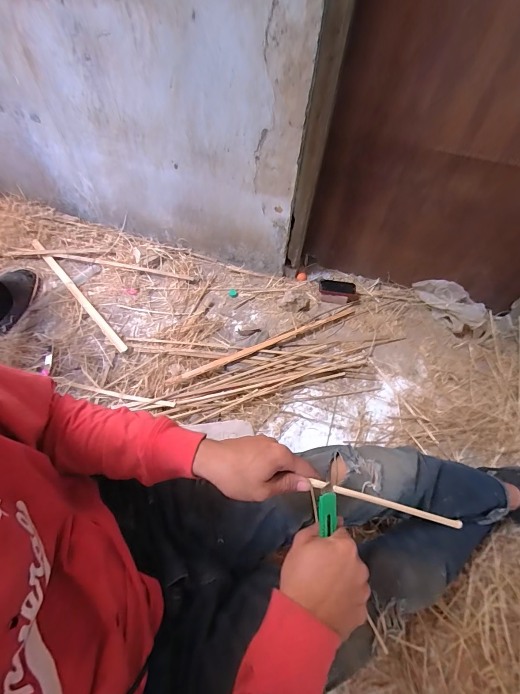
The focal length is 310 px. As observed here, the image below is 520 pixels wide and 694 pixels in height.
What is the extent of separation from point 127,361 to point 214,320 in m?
0.320

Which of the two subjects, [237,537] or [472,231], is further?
[472,231]

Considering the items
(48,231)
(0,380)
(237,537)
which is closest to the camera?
(0,380)

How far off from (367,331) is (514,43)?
77.3 cm

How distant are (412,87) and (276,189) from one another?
426 mm

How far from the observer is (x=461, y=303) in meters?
1.131

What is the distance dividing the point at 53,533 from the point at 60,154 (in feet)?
4.442

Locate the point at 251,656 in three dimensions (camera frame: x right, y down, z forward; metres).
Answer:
(-0.008, 0.306, 0.309)

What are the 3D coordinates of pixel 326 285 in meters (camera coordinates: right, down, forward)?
(0.253, -0.233, 1.177)

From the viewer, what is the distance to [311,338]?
1092mm

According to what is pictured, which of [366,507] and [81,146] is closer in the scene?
[366,507]

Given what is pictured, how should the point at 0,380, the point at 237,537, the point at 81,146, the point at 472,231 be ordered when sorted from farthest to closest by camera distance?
the point at 81,146
the point at 472,231
the point at 237,537
the point at 0,380

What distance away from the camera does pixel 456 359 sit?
1057 mm

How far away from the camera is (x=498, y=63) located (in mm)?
716

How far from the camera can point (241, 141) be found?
88.2 centimetres

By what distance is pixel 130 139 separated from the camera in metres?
1.012

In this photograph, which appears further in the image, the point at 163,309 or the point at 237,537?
the point at 163,309

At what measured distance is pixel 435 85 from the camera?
79.7cm

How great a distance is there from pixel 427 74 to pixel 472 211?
15.54 inches

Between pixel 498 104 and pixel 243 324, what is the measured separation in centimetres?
89.7

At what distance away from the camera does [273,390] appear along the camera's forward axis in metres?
0.958

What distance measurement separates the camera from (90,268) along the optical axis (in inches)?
48.50

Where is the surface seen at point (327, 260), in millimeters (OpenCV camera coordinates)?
(277, -354, 1273)
